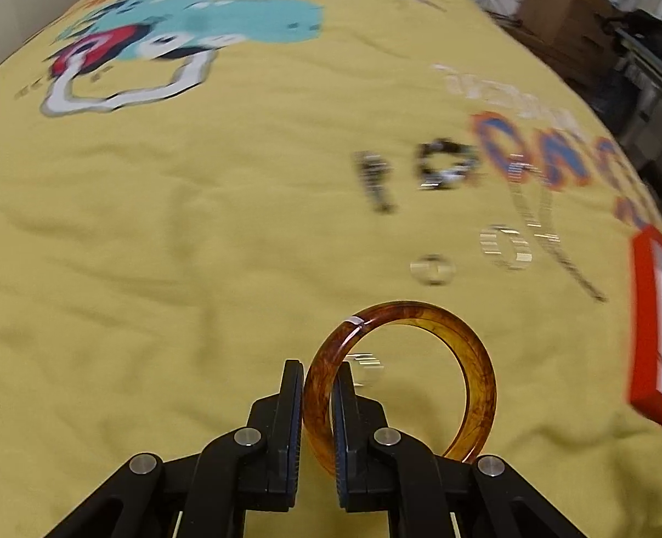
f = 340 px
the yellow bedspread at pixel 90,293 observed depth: 0.18 meters
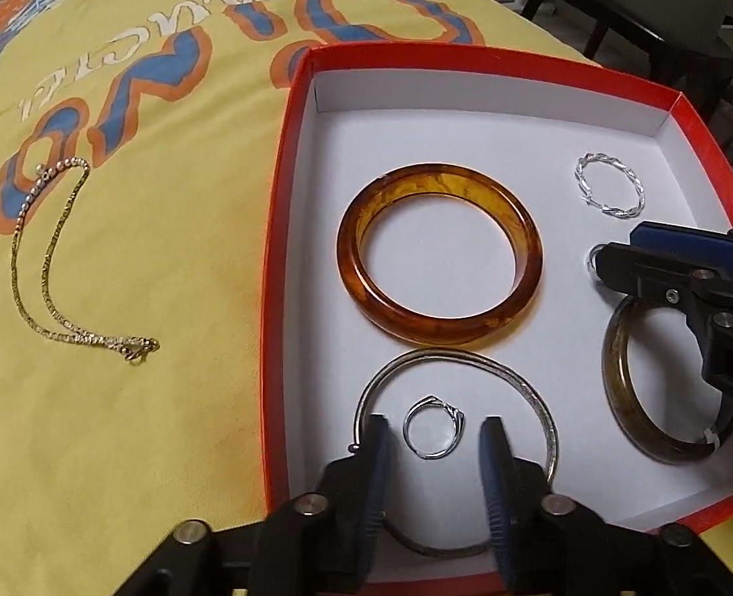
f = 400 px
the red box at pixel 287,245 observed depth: 0.13 meters
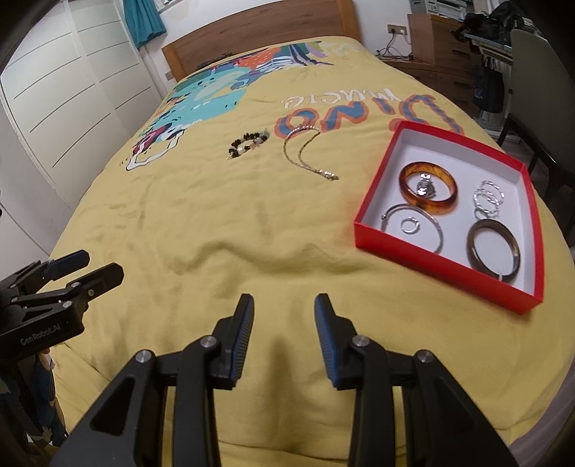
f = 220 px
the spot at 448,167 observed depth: 0.22 meters
